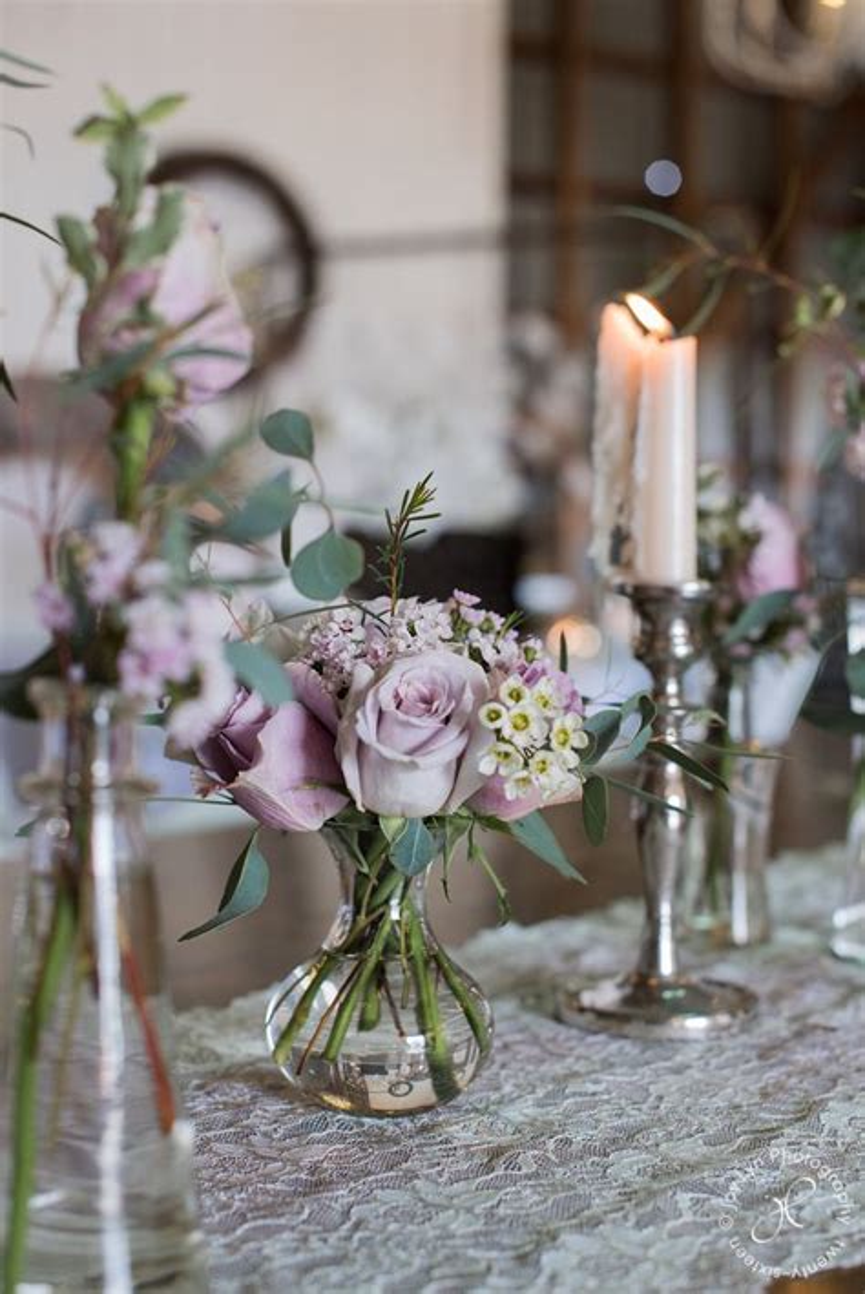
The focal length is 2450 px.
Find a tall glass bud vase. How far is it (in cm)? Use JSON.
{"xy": [732, 827], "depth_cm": 114.2}
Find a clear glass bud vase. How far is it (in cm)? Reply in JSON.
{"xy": [380, 1001], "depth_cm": 86.8}
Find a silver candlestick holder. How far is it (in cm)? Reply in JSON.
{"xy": [661, 851], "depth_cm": 102.1}
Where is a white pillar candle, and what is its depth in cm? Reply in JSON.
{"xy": [614, 433], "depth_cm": 100.8}
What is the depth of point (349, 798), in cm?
85.6
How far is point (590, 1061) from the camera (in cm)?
95.4
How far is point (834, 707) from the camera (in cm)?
109.9
